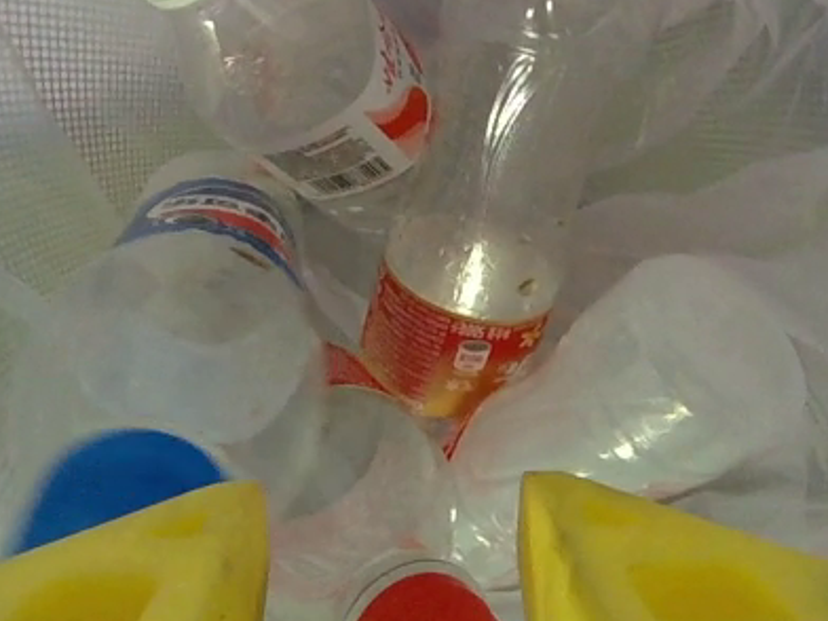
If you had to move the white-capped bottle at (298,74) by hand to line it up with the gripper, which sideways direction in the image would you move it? right
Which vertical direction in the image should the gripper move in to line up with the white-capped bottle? up
